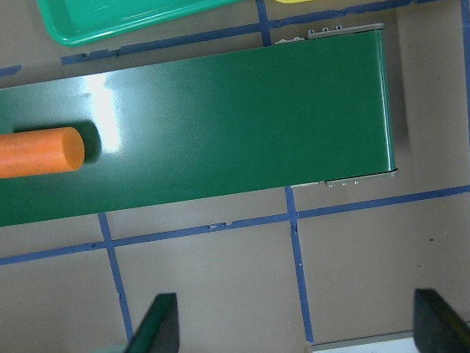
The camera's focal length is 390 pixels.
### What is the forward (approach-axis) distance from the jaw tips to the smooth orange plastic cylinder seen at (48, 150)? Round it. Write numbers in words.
twenty-three centimetres

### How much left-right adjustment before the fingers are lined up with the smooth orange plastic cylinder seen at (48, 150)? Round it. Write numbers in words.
left twenty-three centimetres

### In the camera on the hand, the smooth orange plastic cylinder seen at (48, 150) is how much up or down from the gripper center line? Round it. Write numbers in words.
up four centimetres

